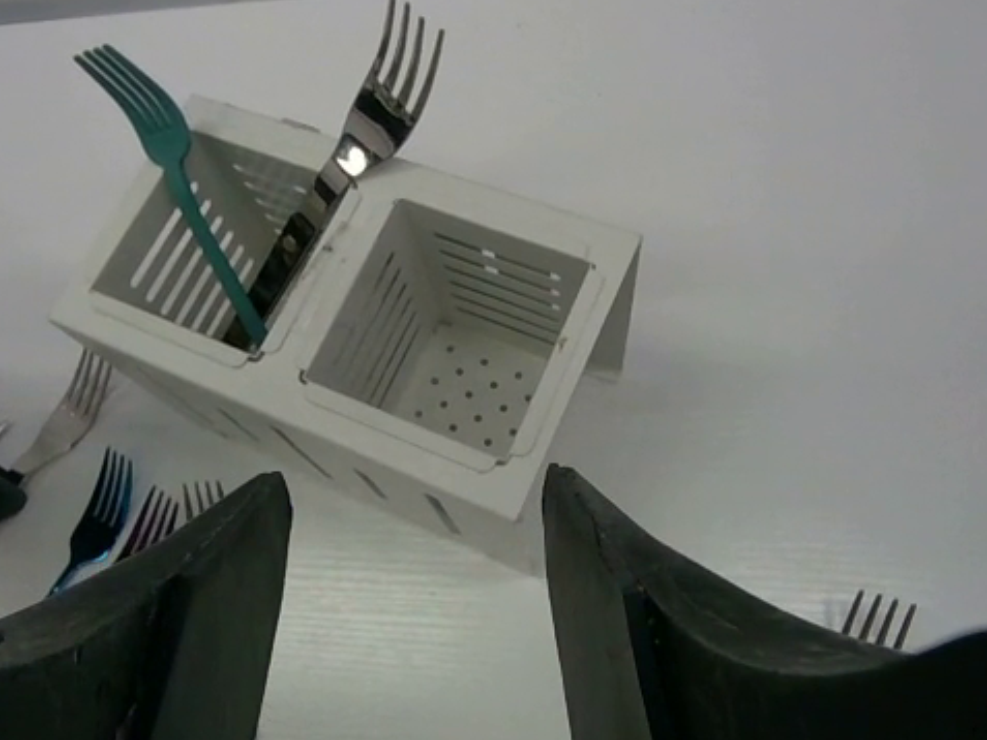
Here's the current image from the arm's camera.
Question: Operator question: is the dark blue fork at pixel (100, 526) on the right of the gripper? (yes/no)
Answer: no

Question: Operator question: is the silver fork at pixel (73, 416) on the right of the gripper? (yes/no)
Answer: no

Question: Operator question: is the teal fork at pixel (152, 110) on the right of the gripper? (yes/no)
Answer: no

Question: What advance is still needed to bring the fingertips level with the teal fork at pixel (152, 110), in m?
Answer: About 0.185 meters.

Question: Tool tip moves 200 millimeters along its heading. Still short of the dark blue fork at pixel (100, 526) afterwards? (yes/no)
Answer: no

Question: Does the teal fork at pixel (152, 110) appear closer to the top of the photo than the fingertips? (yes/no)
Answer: Yes.

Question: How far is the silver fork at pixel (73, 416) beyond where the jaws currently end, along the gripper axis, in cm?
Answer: About 18.3 centimeters along the axis.

